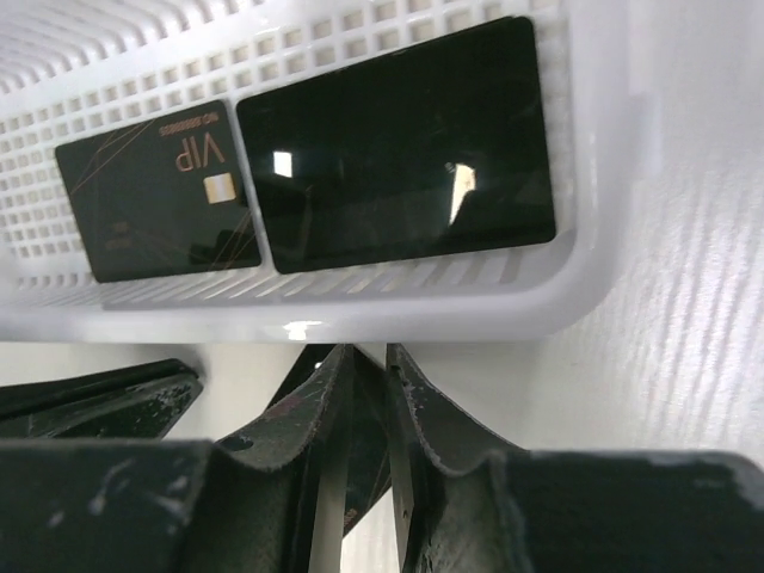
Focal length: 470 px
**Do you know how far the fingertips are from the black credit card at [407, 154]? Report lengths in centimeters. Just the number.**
6.2

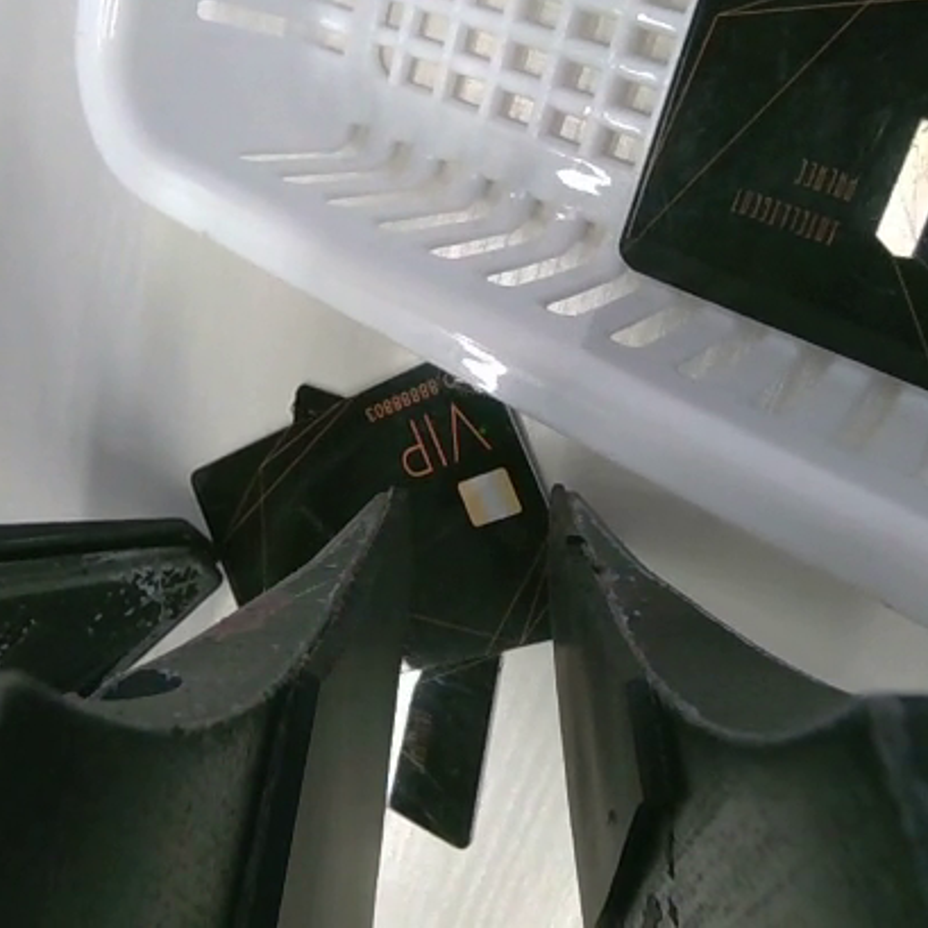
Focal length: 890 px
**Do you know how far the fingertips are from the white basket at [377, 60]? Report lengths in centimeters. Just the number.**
7.8

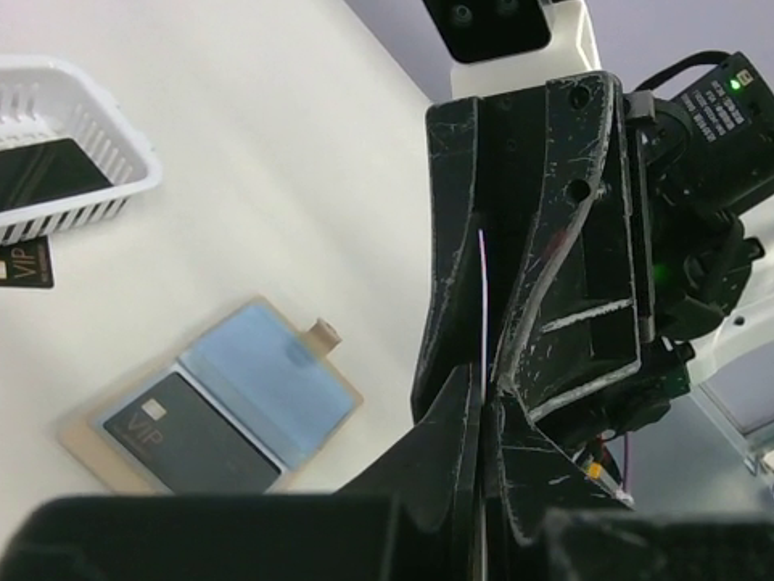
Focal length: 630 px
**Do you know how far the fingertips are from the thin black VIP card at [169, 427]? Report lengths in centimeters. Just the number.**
25.6

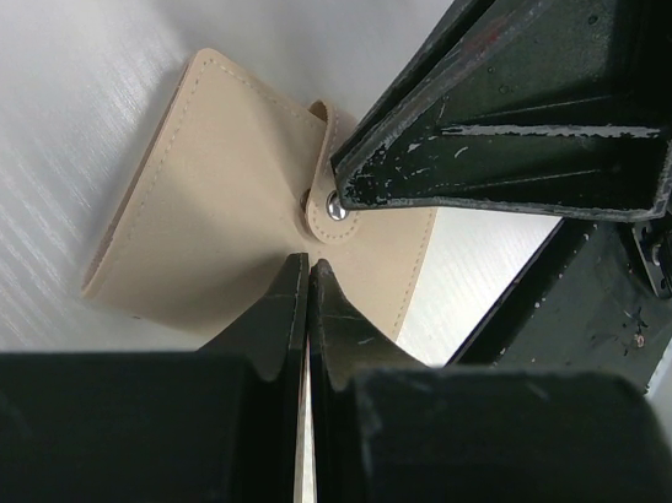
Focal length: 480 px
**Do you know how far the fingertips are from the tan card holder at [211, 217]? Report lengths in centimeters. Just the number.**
3.4

